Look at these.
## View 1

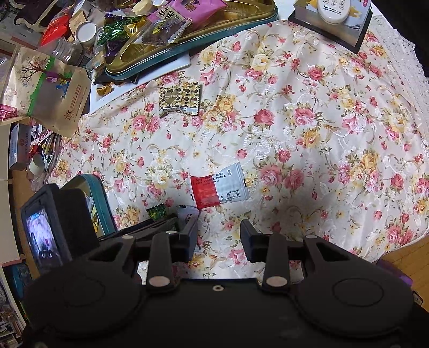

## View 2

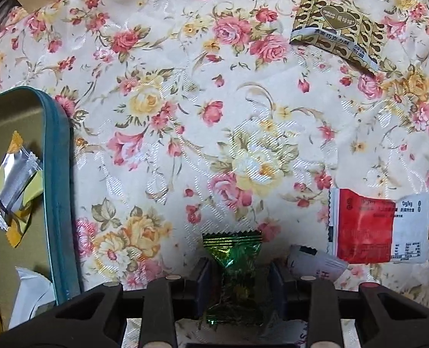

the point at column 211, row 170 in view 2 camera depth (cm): 17.4
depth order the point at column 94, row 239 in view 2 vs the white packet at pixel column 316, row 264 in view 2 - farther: point at column 94, row 239 in view 2
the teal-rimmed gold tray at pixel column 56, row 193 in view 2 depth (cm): 15.8
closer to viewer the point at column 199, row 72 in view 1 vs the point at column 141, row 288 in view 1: point at column 141, row 288 in view 1
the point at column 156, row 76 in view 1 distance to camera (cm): 28.3
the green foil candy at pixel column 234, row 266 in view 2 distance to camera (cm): 14.5
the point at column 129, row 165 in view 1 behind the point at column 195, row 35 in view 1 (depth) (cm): 7.0
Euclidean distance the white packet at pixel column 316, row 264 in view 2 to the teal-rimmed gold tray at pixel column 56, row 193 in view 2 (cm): 16.3
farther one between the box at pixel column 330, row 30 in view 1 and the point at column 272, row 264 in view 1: box at pixel column 330, row 30 in view 1
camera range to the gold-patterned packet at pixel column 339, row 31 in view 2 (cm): 16.4
